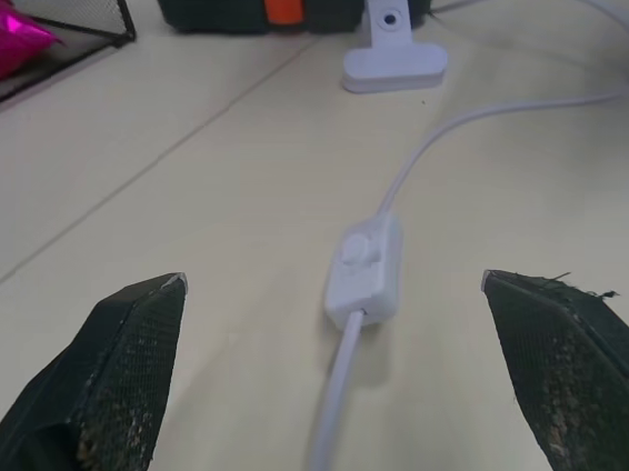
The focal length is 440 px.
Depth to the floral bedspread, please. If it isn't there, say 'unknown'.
unknown
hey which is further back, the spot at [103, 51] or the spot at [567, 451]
The spot at [103, 51].
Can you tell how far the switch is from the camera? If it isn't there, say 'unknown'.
0.164 m.
